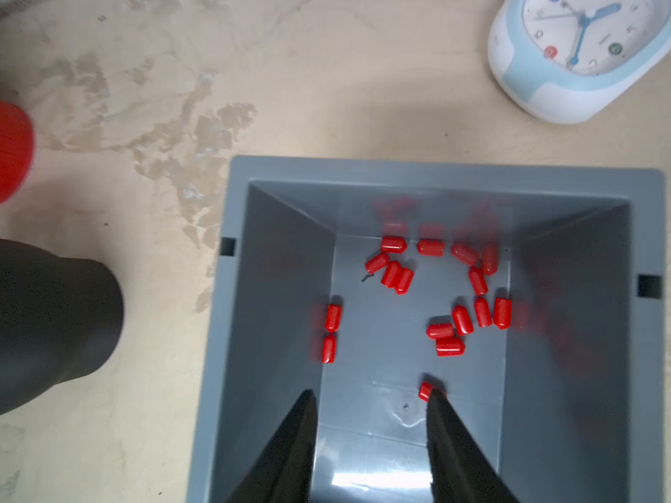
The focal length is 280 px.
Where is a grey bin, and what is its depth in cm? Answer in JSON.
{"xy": [554, 386], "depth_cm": 13.3}
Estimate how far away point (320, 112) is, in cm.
24.5
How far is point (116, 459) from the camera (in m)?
0.241
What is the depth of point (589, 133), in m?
0.205
